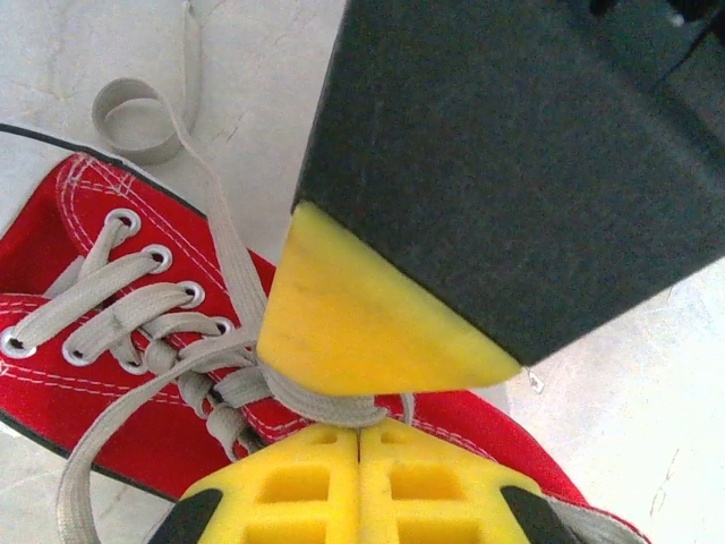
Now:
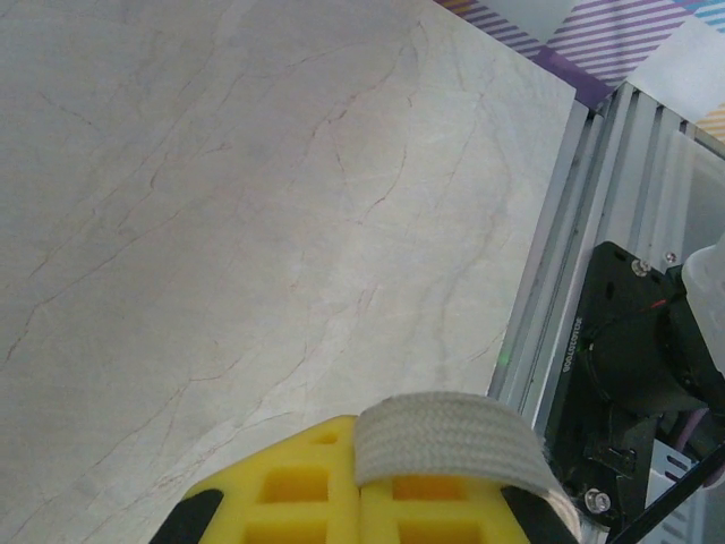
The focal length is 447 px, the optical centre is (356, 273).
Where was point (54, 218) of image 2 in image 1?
out of view
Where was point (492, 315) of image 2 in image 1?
out of view
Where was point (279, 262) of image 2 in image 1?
out of view
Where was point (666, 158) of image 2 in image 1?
out of view
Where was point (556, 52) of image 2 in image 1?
out of view
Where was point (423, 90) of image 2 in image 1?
out of view
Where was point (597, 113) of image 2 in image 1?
out of view
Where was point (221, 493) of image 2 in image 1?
on the gripper
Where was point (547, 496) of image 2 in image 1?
on the gripper
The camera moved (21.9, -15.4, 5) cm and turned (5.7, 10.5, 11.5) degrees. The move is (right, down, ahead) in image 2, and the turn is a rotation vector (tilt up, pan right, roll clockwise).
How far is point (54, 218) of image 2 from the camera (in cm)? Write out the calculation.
Same point in image 1: out of view, so can't triangulate
Estimated depth ≈ 24.6 cm
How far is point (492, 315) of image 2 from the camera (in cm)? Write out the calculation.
Same point in image 1: out of view, so can't triangulate
Estimated depth ≈ 30.4 cm
